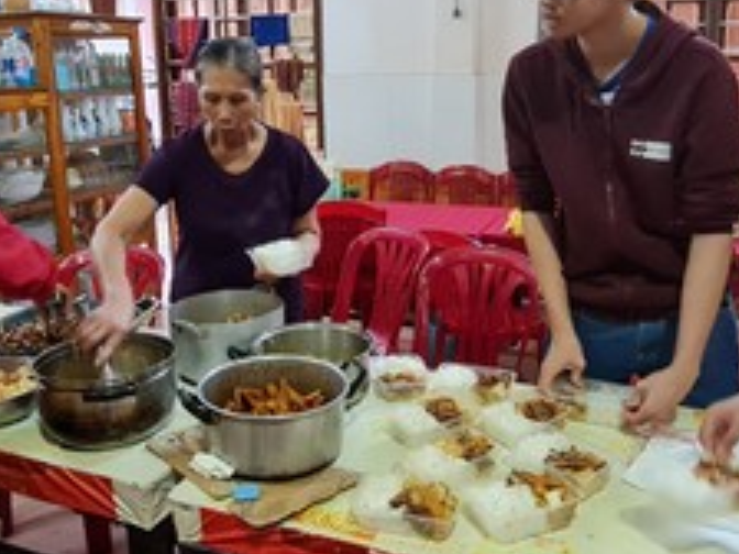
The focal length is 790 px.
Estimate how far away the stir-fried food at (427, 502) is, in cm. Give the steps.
Endpoints: (390, 498), (457, 508)
Physical size ≈ 10.0 cm
Size in pixels = √((457 - 390)² + (508 - 498)²) = 68 px
Distance = focal length × physical size / size in pixels = 790 × 10.0 / 68 = 116.2 cm
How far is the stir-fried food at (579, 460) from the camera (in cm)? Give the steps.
Endpoints: (546, 456), (607, 465)
Physical size ≈ 9.8 cm
Size in pixels = √((607 - 546)² + (465 - 456)²) = 62 px
Distance = focal length × physical size / size in pixels = 790 × 9.8 / 62 = 124.9 cm
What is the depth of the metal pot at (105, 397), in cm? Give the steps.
Endpoints: (37, 390), (177, 390)
Physical size ≈ 25.3 cm
Size in pixels = 177 - 37 = 140 px
Distance = focal length × physical size / size in pixels = 790 × 25.3 / 140 = 142.8 cm
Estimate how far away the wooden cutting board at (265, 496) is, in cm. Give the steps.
Endpoints: (154, 438), (349, 490)
Physical size ≈ 31.6 cm
Size in pixels = √((349 - 154)² + (490 - 438)²) = 202 px
Distance = focal length × physical size / size in pixels = 790 × 31.6 / 202 = 123.6 cm
